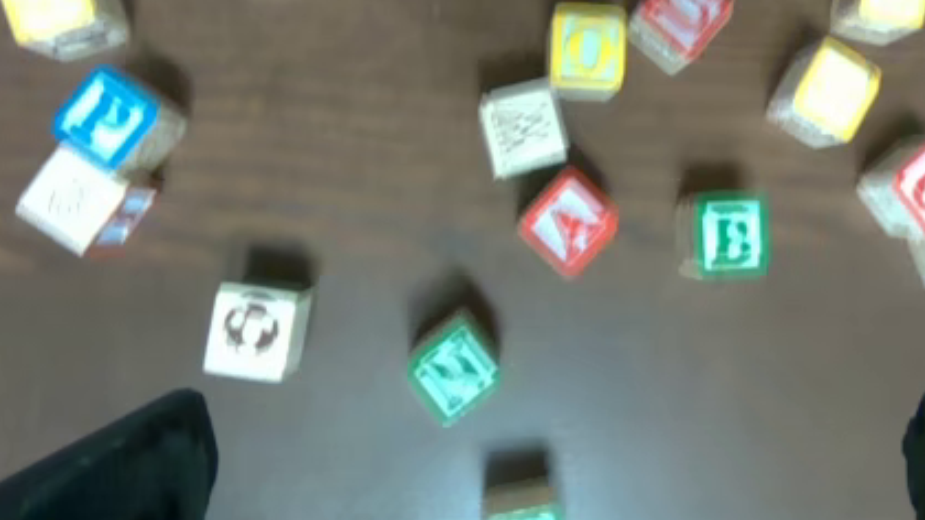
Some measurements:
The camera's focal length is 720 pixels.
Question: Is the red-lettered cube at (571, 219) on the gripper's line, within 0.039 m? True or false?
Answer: False

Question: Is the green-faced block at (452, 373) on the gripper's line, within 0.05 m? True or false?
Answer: False

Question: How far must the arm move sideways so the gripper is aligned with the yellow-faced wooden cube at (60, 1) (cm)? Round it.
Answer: Approximately 19 cm to the left.

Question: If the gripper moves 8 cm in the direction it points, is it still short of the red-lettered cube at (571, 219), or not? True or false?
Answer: True

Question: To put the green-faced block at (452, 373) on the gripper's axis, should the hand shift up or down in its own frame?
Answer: It's down.

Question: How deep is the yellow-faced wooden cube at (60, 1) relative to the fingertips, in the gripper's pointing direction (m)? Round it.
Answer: About 0.20 m, forward only.

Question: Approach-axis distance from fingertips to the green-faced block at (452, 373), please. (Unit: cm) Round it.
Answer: 15 cm ahead.

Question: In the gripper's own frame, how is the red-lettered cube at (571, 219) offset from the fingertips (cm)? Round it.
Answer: Move 1 cm to the right, 7 cm down and 18 cm forward.

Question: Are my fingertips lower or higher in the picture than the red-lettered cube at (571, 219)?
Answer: The fingertips are lower in the picture.

